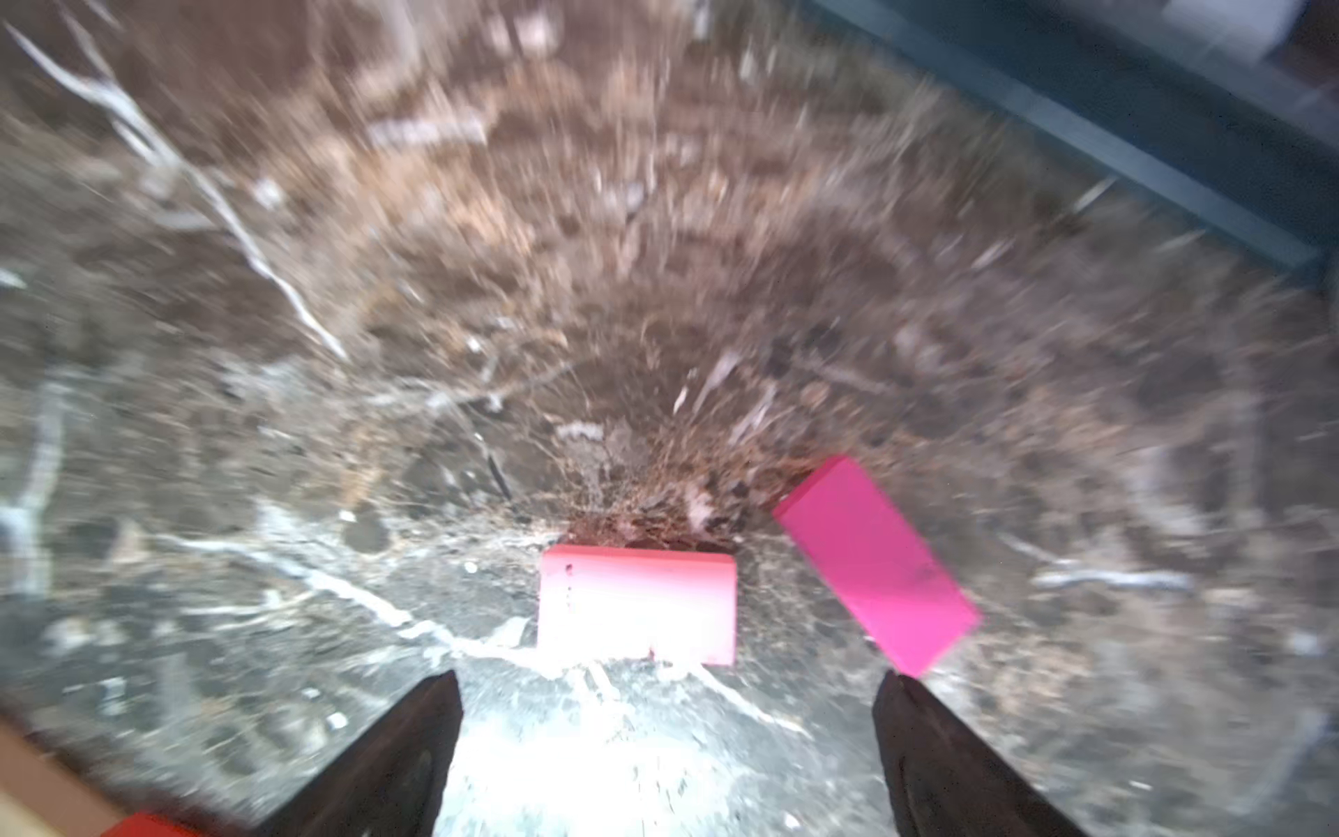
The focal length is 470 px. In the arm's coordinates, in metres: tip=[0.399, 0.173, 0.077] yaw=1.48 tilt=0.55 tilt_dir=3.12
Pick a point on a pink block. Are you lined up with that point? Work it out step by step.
Pink block: pixel (637, 605)
Where the gripper would land: (672, 624)
Error right in the picture ≈ -0.011 m
Error up in the picture ≈ 0.005 m
Picture right, in the arm's axes = (cos(yaw), sin(yaw)) = (cos(1.48), sin(1.48)) = (0.091, 0.996)
Picture up, in the arm's axes = (-sin(yaw), cos(yaw)) = (-0.996, 0.091)
Move = error right * picture right + error up * picture up = -0.011 * (0.091, 0.996) + 0.005 * (-0.996, 0.091) = (-0.006, -0.011) m
Goal = tip + move = (0.399, 0.173) + (-0.006, -0.011) = (0.393, 0.162) m
Length of the move = sqrt((-0.006)^2 + (-0.011)^2) = 0.013 m
Lined up (within 0.02 m)? 0.013 < 0.02, so yes
